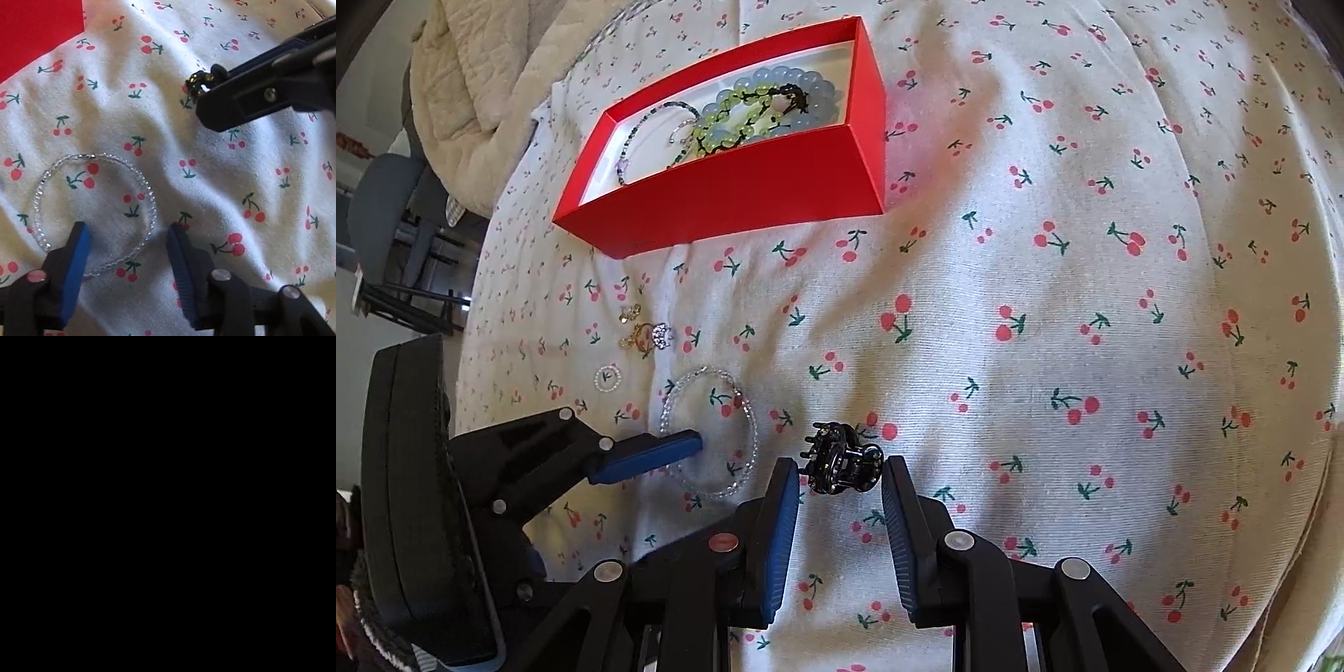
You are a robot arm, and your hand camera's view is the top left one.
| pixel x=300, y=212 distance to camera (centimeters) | 13.2 |
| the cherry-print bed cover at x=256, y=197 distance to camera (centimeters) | 13.0 |
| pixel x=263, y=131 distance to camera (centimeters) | 14.5 |
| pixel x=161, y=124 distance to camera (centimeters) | 13.2 |
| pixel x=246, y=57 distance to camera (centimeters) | 17.1 |
